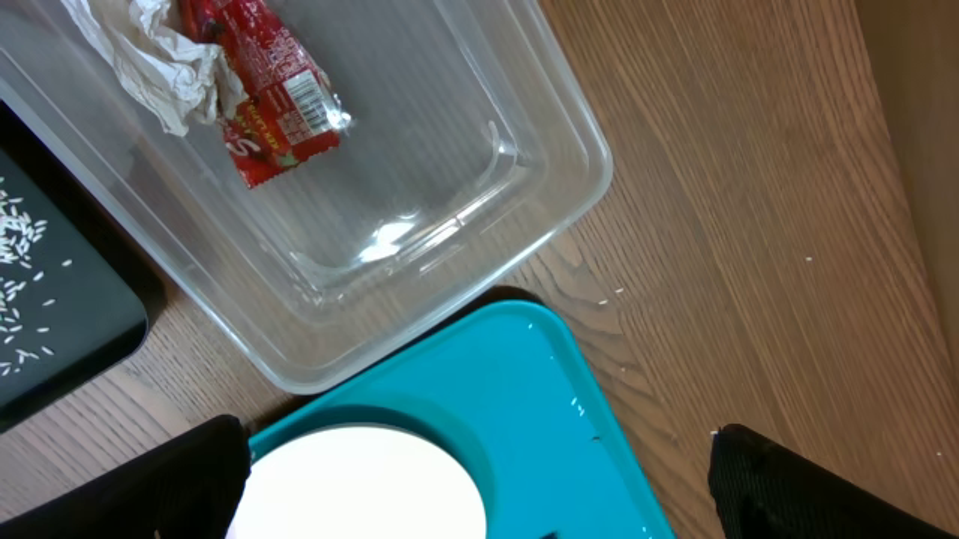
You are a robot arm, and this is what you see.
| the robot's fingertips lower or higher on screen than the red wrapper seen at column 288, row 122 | Lower. |
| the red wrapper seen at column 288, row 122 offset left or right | Left 10.3 cm. |
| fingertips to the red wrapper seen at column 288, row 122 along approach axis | 19.9 cm. |
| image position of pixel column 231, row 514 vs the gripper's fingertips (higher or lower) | Lower. |
